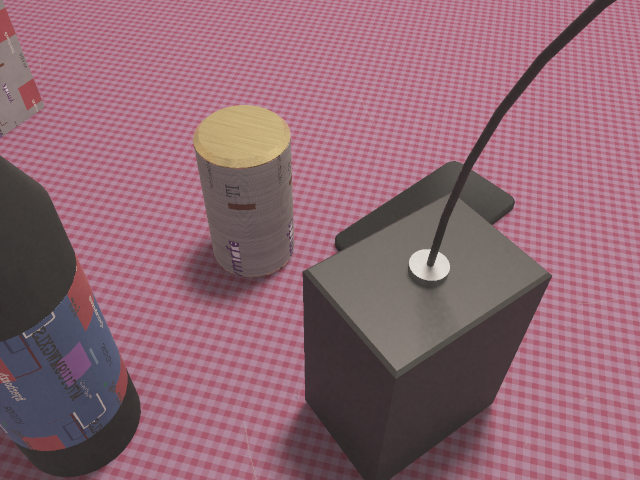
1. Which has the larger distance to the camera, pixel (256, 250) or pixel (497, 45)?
pixel (497, 45)
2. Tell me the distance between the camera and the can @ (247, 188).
41.0 centimetres
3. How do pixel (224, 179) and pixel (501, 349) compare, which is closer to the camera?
pixel (501, 349)
